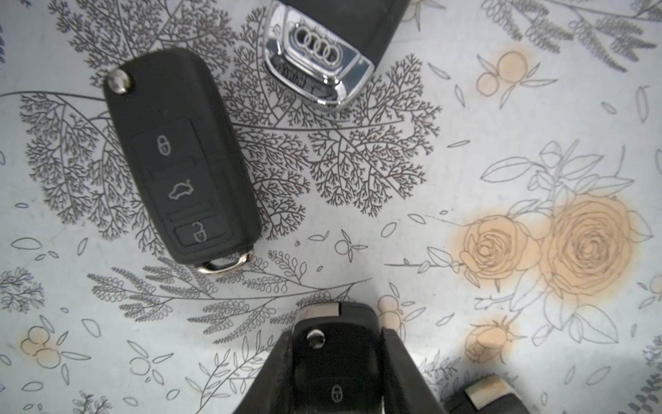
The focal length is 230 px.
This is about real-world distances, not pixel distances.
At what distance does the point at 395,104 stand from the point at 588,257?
10.2 centimetres

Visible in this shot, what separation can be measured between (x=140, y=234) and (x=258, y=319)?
0.057m

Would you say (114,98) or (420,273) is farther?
(420,273)

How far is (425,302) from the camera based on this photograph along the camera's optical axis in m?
0.098

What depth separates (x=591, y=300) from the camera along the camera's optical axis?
0.100 metres

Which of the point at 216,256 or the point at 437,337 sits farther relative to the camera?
the point at 437,337

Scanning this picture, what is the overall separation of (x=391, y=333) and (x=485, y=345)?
49mm

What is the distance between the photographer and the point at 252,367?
10.0cm

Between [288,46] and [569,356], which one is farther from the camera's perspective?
[569,356]

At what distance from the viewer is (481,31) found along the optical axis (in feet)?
0.281

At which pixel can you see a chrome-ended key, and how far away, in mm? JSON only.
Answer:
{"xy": [318, 61], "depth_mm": 75}

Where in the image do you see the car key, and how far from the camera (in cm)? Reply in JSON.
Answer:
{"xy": [337, 361], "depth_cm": 7.9}

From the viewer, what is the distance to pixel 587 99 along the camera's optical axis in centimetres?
9.0

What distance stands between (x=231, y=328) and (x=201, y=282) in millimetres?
22

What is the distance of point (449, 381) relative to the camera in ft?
0.338

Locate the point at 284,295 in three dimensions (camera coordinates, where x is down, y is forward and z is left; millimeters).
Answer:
(34, 96, 21)

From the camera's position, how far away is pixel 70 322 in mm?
95

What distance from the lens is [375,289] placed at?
0.097m

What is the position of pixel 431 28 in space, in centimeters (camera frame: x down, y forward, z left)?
(-6.2, 8.5, -3.5)

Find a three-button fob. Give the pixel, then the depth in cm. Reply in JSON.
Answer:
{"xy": [179, 158], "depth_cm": 7.2}
